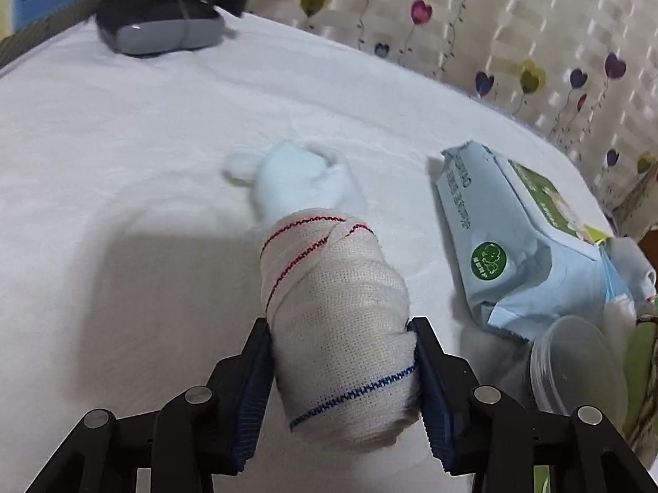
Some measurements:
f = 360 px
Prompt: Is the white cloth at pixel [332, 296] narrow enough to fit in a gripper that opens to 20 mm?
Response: No.

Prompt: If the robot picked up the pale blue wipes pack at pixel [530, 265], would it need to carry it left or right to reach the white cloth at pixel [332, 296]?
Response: left

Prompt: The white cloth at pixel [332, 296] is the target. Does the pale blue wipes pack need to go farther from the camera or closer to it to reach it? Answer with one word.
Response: closer

